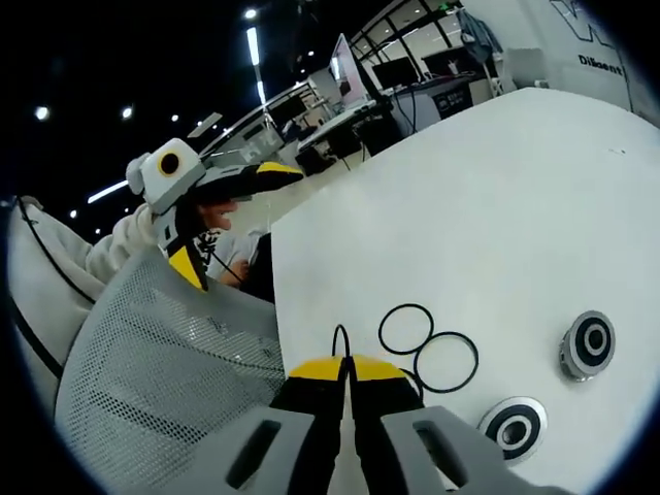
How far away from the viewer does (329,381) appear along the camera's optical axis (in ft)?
0.251

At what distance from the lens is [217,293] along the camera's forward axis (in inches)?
8.71

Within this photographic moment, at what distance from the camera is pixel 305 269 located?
285mm

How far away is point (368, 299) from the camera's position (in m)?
0.196

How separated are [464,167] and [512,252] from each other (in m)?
0.180

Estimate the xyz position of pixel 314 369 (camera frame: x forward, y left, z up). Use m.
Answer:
(0.084, 0.011, -0.050)

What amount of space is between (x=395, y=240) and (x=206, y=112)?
5139mm

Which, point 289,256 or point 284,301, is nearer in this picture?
point 284,301

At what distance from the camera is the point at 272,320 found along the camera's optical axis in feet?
0.838

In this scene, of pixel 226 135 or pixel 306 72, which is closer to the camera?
pixel 306 72

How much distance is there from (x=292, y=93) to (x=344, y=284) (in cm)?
586.1

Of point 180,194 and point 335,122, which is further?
point 335,122

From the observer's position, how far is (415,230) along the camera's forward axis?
9.05 inches

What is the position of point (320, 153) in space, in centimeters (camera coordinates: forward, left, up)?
(368.2, 36.6, 182.4)

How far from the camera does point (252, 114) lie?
4.430 m

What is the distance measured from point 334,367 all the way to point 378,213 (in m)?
0.236

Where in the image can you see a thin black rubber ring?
[340,327]

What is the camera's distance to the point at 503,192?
0.193 m
